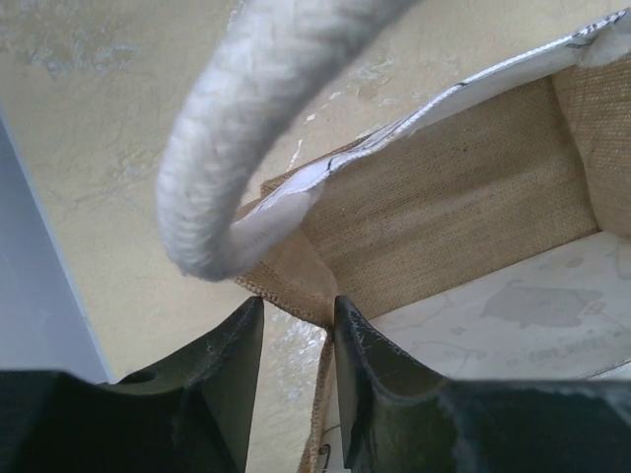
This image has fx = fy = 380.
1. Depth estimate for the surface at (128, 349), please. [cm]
33.5 cm
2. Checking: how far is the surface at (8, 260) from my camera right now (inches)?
13.0 in
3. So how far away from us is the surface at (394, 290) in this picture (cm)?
29.6 cm
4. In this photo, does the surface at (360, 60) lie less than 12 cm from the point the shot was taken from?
no
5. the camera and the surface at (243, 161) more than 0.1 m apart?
no
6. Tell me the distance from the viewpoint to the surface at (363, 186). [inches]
11.1 in
